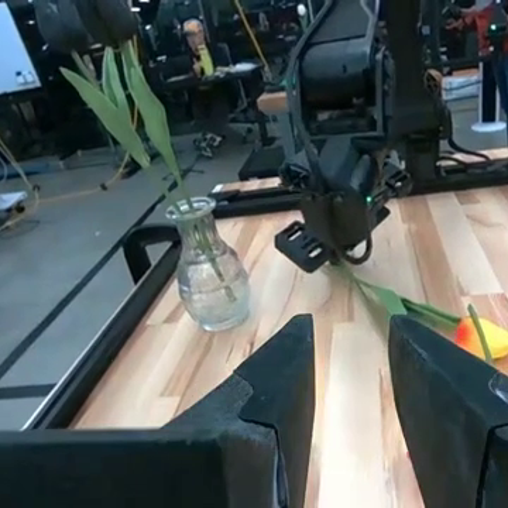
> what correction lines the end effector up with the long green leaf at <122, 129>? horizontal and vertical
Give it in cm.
17.8 cm left and 2.6 cm up.
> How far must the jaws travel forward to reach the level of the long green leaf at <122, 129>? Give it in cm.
About 32.2 cm.
